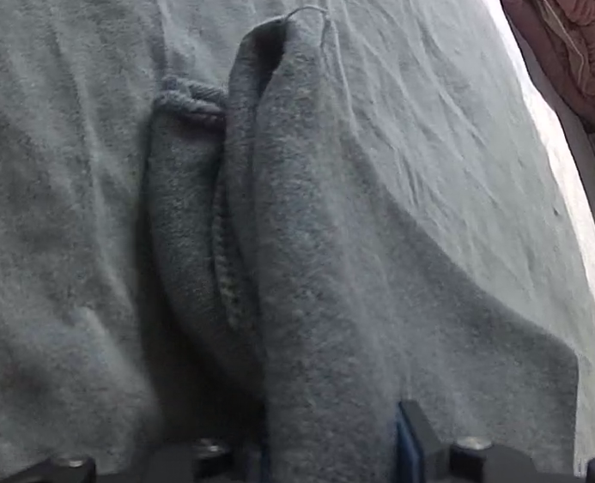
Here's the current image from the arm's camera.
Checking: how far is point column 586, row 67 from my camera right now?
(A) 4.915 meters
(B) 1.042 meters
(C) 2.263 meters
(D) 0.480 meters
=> (B)
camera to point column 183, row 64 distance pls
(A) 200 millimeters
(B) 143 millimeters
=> (A)
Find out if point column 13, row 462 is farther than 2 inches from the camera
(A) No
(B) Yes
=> (B)
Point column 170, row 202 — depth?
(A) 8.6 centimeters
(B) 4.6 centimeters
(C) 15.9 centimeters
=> (C)
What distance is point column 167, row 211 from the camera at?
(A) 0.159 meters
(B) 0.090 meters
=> (A)
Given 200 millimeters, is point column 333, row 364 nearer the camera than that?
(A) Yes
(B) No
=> (A)
